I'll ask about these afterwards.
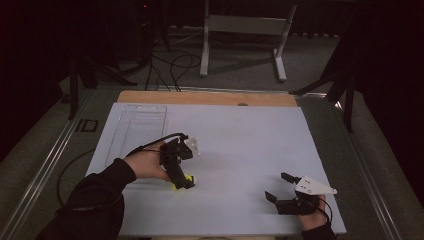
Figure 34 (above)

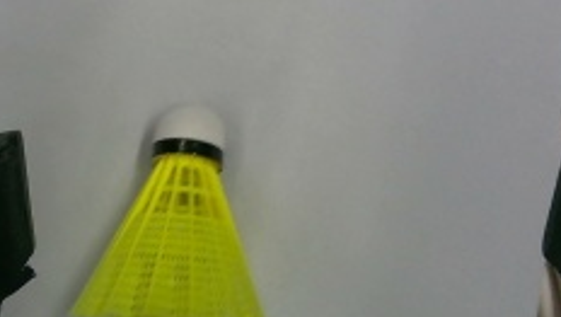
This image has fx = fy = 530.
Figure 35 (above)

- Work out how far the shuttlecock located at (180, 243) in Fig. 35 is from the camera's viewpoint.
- 0.16 meters
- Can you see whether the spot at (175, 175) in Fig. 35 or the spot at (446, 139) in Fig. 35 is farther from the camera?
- The spot at (446, 139) in Fig. 35
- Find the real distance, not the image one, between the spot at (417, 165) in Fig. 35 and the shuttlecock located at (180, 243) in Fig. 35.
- 0.11 meters
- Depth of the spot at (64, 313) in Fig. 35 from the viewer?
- 0.19 meters
